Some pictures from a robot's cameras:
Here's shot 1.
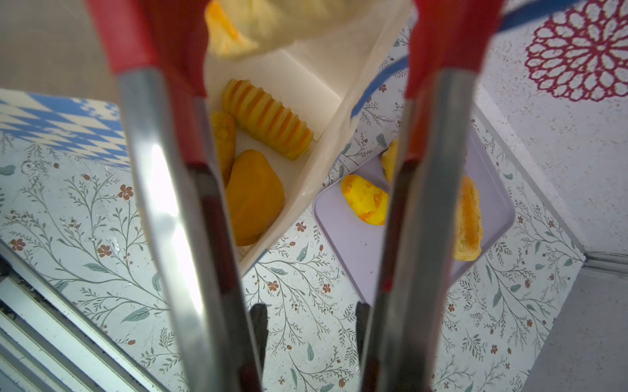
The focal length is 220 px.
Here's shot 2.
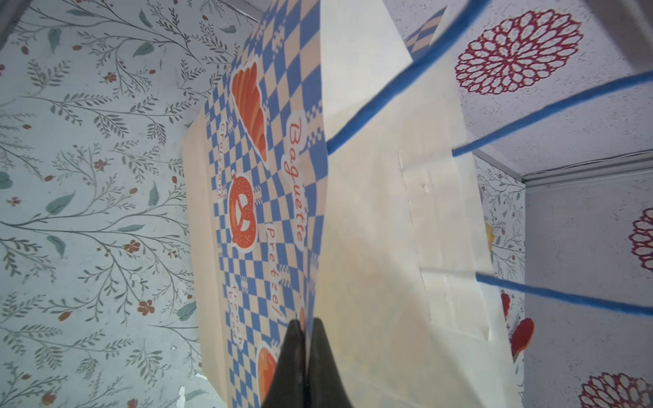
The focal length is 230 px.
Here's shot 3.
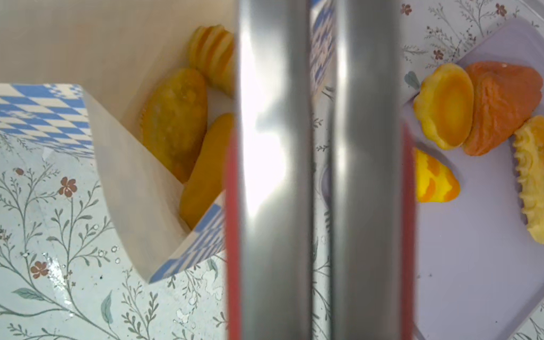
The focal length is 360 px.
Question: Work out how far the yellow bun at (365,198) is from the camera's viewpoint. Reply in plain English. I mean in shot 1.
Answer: Approximately 35.1 cm.

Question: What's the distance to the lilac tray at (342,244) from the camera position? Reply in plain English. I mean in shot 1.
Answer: 37.3 cm from the camera.

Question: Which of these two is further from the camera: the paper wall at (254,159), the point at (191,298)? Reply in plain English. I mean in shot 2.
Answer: It's the point at (191,298).

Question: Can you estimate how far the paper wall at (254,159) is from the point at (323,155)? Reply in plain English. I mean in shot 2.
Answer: That's roughly 6.2 cm.

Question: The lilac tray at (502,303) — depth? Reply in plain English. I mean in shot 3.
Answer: Depth: 40.8 cm.

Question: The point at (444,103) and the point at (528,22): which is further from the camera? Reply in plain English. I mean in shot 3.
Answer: The point at (528,22) is the farther one.

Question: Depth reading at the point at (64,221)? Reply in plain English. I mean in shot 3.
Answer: Maybe 41.3 cm.

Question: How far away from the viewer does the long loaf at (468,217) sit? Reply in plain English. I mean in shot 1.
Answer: 38.9 cm from the camera.

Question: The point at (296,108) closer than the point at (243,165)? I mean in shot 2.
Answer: Yes

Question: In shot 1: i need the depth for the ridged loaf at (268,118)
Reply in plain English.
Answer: Estimated at 31.4 cm.

